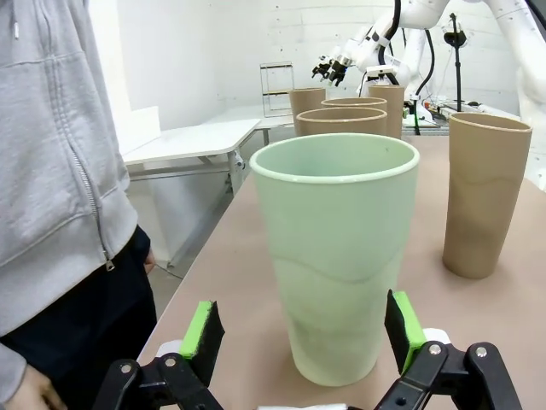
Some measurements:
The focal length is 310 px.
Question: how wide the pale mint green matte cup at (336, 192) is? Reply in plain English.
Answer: That'd be about 2.7 in.

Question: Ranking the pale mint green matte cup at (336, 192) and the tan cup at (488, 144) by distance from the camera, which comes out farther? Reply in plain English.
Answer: The tan cup lies farther out.

